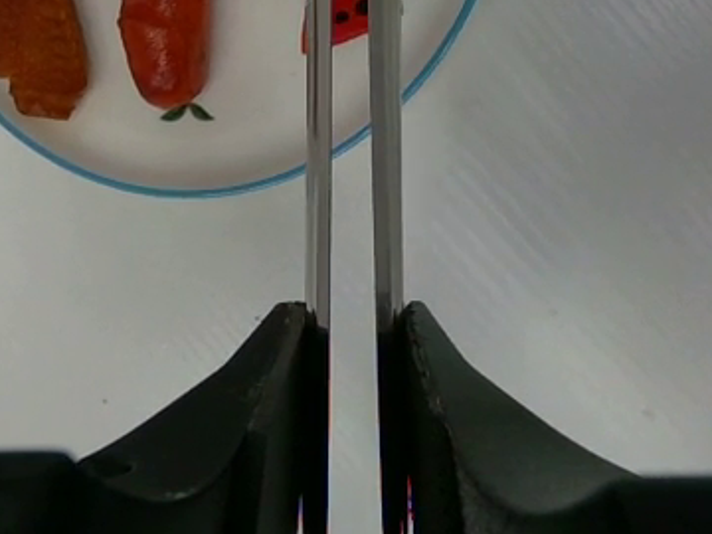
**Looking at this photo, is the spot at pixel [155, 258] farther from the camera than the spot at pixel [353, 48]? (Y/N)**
Y

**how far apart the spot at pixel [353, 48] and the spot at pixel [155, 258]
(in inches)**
~4.2 in

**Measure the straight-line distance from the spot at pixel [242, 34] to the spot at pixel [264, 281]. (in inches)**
~3.4 in

